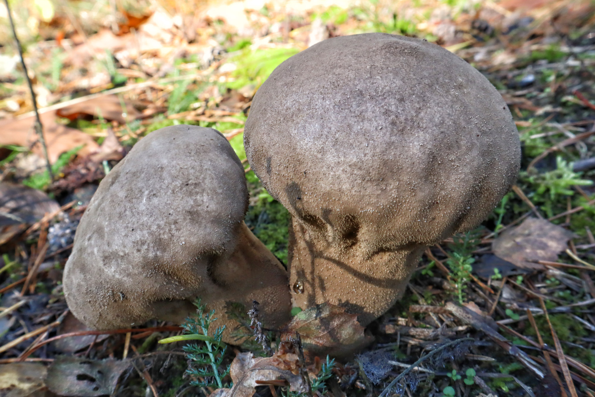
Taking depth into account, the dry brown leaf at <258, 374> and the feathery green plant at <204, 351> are 0.02 metres apart.
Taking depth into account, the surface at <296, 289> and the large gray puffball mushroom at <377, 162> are 0.08 metres apart.
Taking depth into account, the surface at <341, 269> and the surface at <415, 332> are 0.04 metres apart.
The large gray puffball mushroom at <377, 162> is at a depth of 0.12 metres.
